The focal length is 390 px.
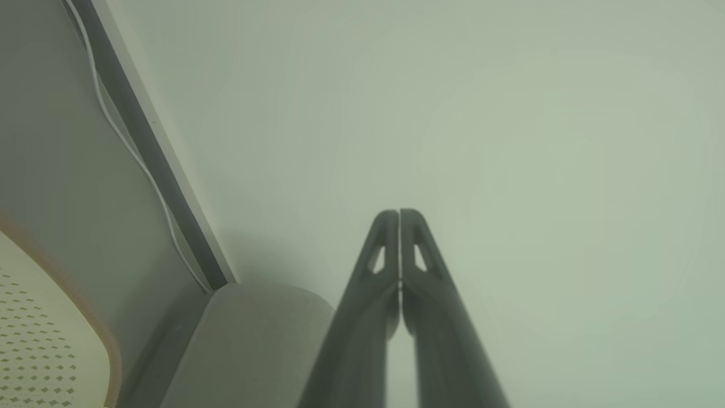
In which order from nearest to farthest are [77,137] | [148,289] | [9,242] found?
[9,242]
[77,137]
[148,289]

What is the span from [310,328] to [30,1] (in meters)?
0.651

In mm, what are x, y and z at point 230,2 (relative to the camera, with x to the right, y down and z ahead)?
(-193, -297, 578)

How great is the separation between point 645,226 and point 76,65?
104.9 cm

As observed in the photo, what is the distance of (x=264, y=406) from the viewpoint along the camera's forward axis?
1.934ft

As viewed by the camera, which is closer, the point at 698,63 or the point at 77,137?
the point at 698,63

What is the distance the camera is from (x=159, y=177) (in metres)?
0.774

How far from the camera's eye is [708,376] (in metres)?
0.935

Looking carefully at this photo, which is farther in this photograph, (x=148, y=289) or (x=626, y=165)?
(x=148, y=289)

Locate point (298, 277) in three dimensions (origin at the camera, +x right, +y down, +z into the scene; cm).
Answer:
(-14.2, 16.9, 90.8)

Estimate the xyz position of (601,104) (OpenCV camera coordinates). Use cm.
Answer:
(39.2, -16.3, 58.5)

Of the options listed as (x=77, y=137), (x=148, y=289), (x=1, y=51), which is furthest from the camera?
(x=148, y=289)

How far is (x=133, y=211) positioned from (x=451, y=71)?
0.622m

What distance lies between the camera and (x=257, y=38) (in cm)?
60.3

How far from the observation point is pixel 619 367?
96.5 cm

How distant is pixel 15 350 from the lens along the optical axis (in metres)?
0.458

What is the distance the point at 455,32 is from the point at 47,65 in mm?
603

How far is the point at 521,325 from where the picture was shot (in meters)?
0.916

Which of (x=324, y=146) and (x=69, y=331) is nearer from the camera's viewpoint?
(x=69, y=331)

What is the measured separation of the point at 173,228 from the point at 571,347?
3.225 ft

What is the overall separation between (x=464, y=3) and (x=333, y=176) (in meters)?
0.369

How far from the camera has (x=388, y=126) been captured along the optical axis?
0.659 metres

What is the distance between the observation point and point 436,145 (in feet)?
2.196
